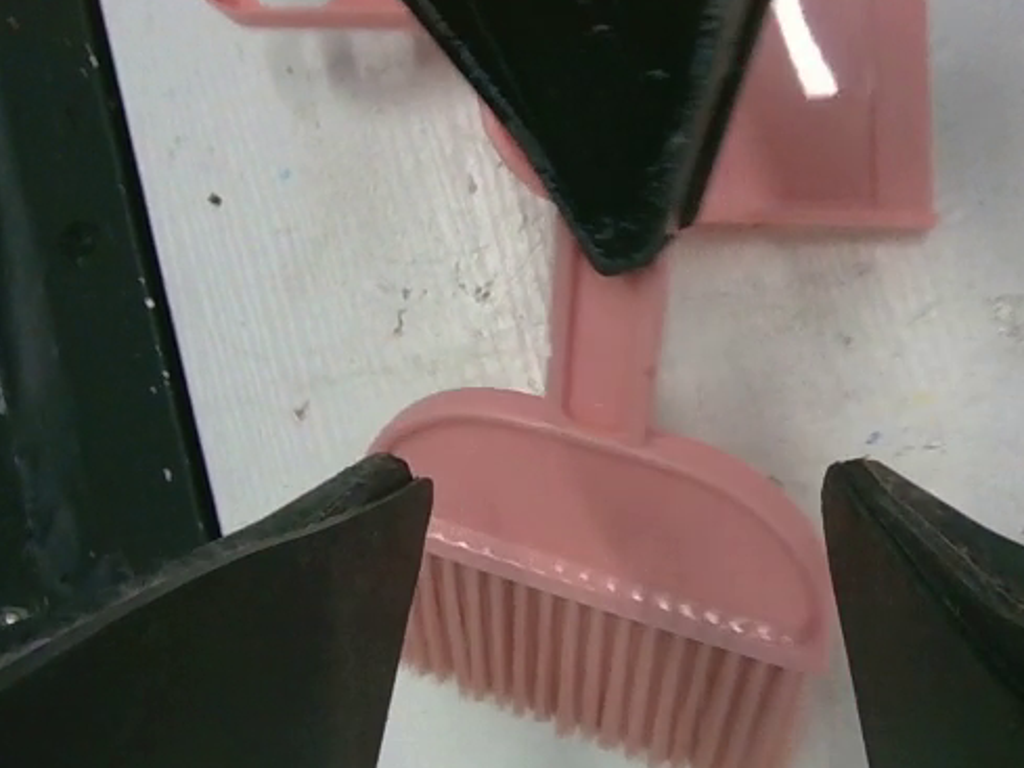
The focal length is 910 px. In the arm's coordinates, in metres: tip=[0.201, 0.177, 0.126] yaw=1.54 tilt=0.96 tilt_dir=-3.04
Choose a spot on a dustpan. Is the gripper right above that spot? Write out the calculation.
Dustpan: at (826, 155)
Where the gripper would land: (658, 471)
Gap right in the picture ≈ 0.037 m
Gap up in the picture ≈ 0.088 m
Picture right, in the arm's axes = (cos(yaw), sin(yaw)) = (cos(1.54), sin(1.54)) = (0.031, 1.000)
Picture up, in the arm's axes = (-sin(yaw), cos(yaw)) = (-1.000, 0.031)
Move = gap right * picture right + gap up * picture up = 0.037 * (0.031, 1.000) + 0.088 * (-1.000, 0.031) = (-0.087, 0.040) m
New position = tip + move = (0.201, 0.177) + (-0.087, 0.040) = (0.114, 0.217) m
Distance to move = sqrt((-0.087)^2 + 0.040^2) = 0.096 m
Lined up (within 0.02 m)? 0.096 >= 0.02, so no
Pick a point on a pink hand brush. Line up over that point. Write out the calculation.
Pink hand brush: at (622, 610)
Where the gripper would land: (658, 471)
Gap right in the picture ≈ -0.011 m
Gap up in the picture ≈ -0.032 m
Picture right, in the arm's axes = (cos(yaw), sin(yaw)) = (cos(1.54), sin(1.54)) = (0.031, 1.000)
Picture up, in the arm's axes = (-sin(yaw), cos(yaw)) = (-1.000, 0.031)
Move = gap right * picture right + gap up * picture up = -0.011 * (0.031, 1.000) + (-0.032) * (-1.000, 0.031) = (0.032, -0.012) m
New position = tip + move = (0.201, 0.177) + (0.032, -0.012) = (0.233, 0.165) m
Distance to move = sqrt(0.032^2 + (-0.012)^2) = 0.034 m
Already lined up (within 0.02 m)? 0.034 >= 0.02, so no
